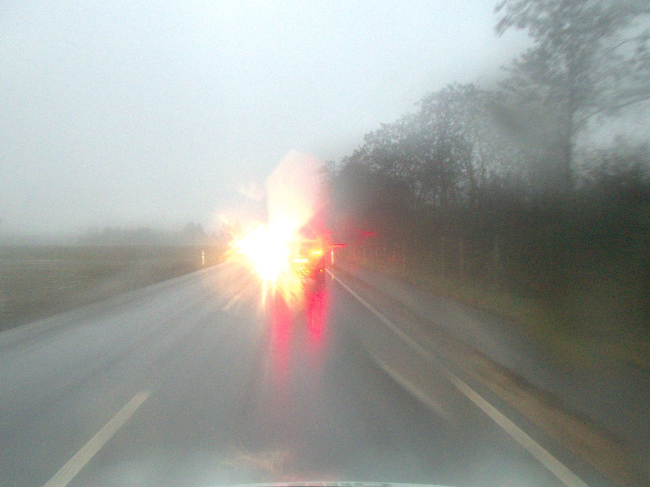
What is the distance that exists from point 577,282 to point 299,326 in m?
8.65

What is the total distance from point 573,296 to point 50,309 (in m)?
13.6

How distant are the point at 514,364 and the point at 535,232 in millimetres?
12252

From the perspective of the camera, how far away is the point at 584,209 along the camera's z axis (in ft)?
62.0

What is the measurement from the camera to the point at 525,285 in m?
21.8

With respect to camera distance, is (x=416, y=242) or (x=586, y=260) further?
(x=416, y=242)

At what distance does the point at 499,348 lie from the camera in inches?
437

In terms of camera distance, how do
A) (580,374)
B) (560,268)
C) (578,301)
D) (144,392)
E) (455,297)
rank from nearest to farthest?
1. (144,392)
2. (580,374)
3. (578,301)
4. (560,268)
5. (455,297)

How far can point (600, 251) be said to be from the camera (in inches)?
729

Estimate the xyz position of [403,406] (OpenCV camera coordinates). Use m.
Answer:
(0.74, 1.47, 6.22)

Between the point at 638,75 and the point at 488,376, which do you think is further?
the point at 638,75

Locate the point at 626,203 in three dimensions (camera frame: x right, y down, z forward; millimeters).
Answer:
(8359, -1049, 18455)

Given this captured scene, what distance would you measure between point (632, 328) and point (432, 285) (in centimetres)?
1160

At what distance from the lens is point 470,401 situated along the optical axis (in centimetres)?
690

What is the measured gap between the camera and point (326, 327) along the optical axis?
21595 millimetres

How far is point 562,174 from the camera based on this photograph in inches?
944

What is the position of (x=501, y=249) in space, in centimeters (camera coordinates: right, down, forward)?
(629, 21, 2358)

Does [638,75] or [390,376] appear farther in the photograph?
[638,75]

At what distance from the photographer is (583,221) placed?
19256mm

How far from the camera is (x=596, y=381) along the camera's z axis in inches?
336

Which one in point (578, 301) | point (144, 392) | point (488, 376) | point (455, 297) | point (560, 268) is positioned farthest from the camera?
point (455, 297)

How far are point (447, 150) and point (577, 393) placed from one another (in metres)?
32.2

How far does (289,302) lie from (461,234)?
553 inches
